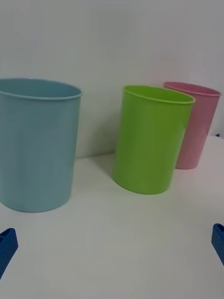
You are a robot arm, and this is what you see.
<question>Depth to the surface at (69,252), please.</question>
<answer>40.8cm</answer>
<question>Estimate how far the surface at (164,270) lies from the surface at (193,286) in the physical scene.</question>
<answer>4.6cm</answer>
<question>Compare the surface at (164,270) with the surface at (165,149): which one is closer to the camera?</question>
<answer>the surface at (164,270)</answer>
<question>How far away does the surface at (193,286) sit from the point where this was shot?</question>
<answer>36.6cm</answer>
<question>From the camera's point of view, is the surface at (5,88) or the surface at (103,64) farther away?</question>
<answer>the surface at (103,64)</answer>
<question>Report the depth value at the surface at (120,88).</question>
<answer>70.2cm</answer>
<question>Quick check: how far is the surface at (69,252) from the surface at (120,88)?</question>
<answer>44.8cm</answer>
